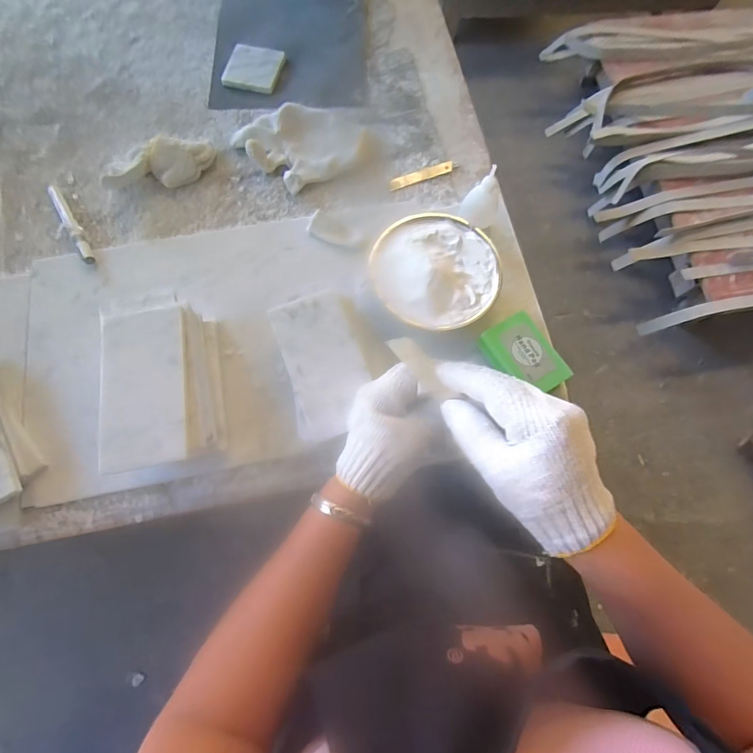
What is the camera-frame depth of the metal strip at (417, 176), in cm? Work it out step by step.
Edges: (389, 186), (453, 165)
Real size parallel to the image plane ~ 9.2 cm
Size in the image = sqrt((453 - 389)**2 + (186 - 165)**2) = 67 px
Focal length ~ 410 px
Depth = focal length * real size / size in the image = 410 * 9.2 / 67 = 56.3 cm
